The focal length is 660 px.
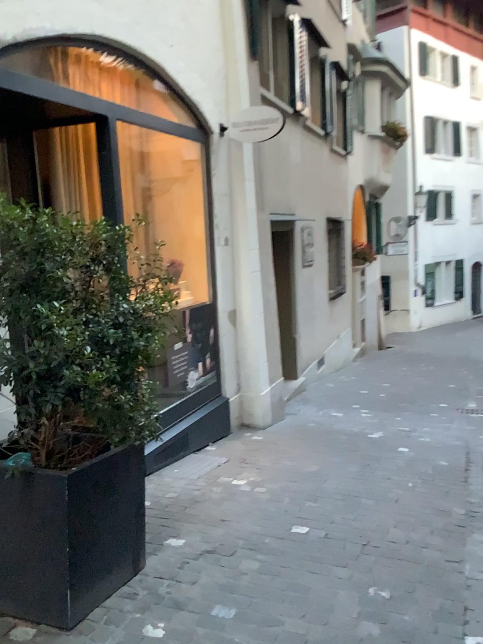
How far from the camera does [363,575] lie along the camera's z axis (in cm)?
298

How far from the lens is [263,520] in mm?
3639

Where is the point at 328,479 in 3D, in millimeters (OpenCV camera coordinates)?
(590, 1066, 4419)

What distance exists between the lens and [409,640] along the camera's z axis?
8.00ft

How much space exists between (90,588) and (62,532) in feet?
1.03

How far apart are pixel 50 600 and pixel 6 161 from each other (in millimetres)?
2700

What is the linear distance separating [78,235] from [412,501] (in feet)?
8.66

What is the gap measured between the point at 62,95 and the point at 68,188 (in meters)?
1.17

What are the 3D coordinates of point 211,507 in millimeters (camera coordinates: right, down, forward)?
(-176, 1089, 3823)

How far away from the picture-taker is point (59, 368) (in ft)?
7.85

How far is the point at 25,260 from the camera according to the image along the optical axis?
255cm

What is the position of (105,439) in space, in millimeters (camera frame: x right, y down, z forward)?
(-546, 474, 2629)

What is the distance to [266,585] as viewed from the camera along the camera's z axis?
286cm

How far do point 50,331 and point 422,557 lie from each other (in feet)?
6.98

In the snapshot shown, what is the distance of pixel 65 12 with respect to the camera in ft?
11.8

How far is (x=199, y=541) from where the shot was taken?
332cm

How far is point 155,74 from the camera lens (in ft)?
15.0
